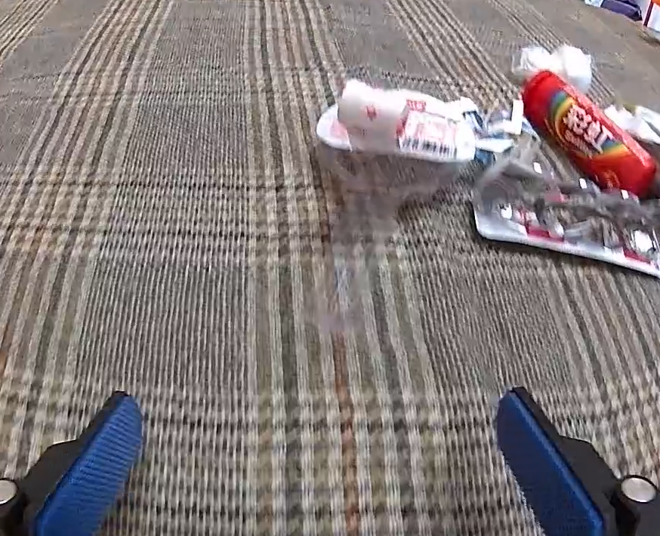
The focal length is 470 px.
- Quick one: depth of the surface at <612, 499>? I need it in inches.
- 2.5 inches.
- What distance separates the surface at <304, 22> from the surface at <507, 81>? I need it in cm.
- 15.0 centimetres.
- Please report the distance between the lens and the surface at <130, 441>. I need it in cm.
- 10.7 centimetres.
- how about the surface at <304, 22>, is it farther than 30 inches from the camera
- No.
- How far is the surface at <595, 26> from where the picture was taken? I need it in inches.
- 16.7 inches.
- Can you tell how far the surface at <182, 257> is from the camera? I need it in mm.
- 169 millimetres.
